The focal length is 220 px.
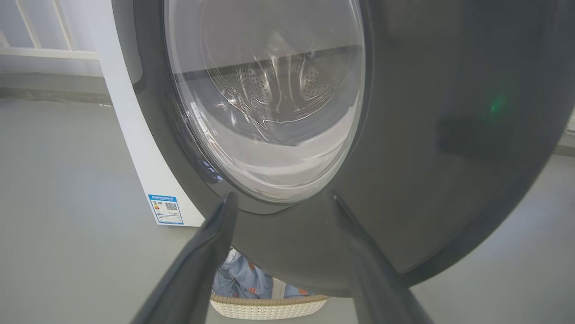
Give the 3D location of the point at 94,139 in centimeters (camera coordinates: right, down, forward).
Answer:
(-75.7, -6.9, 85.9)

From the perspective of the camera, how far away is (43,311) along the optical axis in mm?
395

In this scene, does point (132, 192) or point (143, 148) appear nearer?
point (143, 148)

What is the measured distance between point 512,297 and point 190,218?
33.13 inches

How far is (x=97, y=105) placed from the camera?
3.593ft

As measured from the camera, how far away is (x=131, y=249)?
1.724 ft

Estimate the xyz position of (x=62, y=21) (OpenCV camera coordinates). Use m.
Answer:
(-1.010, -0.611, 0.943)

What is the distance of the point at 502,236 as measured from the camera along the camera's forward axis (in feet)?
2.292

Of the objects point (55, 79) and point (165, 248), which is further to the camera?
point (55, 79)

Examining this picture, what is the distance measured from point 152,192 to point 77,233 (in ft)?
0.802

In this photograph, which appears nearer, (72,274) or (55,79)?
(72,274)

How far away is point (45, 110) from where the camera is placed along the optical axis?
39.36 inches

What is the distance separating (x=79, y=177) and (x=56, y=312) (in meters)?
0.437

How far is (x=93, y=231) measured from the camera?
549mm

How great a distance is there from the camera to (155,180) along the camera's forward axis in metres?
0.488

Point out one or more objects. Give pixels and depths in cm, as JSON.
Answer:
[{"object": "blue label sticker", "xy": [166, 209], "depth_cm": 53.7}]

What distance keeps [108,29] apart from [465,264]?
37.30 inches

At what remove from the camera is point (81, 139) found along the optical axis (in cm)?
85.3
